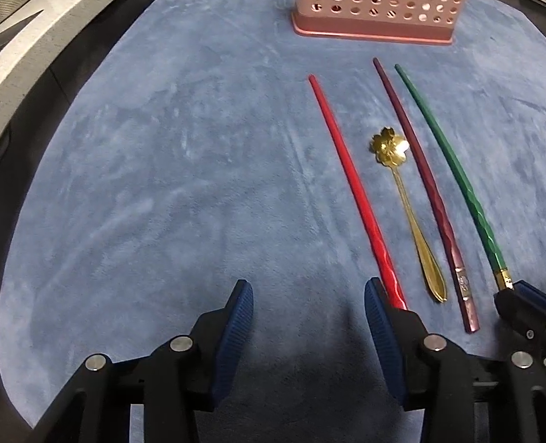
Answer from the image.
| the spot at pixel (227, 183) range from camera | 7.6 inches |
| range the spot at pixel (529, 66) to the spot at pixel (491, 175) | 10.0 inches |
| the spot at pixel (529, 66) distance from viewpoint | 10.0 inches |
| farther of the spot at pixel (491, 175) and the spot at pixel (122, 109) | the spot at pixel (122, 109) |
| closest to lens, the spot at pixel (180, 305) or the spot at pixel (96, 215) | the spot at pixel (180, 305) |
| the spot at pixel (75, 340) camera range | 6.0 inches |
